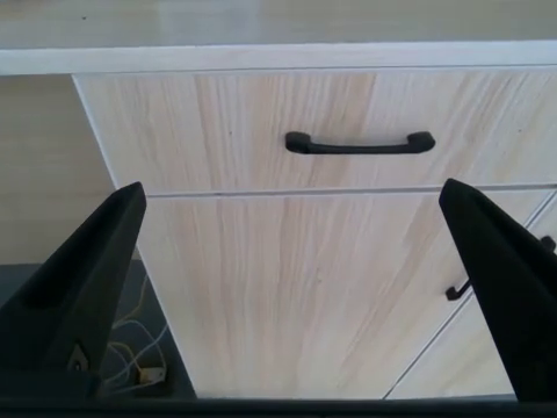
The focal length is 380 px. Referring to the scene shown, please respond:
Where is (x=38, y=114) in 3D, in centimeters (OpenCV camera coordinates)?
(-54.4, -21.5, 84.6)

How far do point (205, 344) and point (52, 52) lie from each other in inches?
21.81

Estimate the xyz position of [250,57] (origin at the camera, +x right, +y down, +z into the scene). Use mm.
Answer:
(-22, -117, 294)

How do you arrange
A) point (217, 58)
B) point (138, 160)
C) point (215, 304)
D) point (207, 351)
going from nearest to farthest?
1. point (217, 58)
2. point (138, 160)
3. point (215, 304)
4. point (207, 351)

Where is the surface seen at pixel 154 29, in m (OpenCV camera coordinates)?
(-0.102, -0.148, 0.310)

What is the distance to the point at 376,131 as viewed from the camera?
346 millimetres

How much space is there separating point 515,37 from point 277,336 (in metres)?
0.563

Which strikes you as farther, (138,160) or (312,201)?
(312,201)

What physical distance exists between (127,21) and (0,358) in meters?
0.327

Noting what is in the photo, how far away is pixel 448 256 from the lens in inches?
21.90

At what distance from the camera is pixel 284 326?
2.188ft

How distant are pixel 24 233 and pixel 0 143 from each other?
1.203 feet

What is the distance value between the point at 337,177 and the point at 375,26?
14.1 centimetres

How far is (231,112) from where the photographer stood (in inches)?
12.25

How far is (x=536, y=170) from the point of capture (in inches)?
16.80

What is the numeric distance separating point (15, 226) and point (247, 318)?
35.60 inches

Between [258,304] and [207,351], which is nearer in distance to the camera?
[258,304]

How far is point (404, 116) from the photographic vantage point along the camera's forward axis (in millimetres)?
335

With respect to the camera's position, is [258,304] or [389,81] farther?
[258,304]

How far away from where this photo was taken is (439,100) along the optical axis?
326 mm

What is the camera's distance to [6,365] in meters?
0.063

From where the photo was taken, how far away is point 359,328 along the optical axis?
71.9 centimetres

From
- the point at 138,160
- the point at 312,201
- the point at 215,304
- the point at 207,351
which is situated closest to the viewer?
the point at 138,160
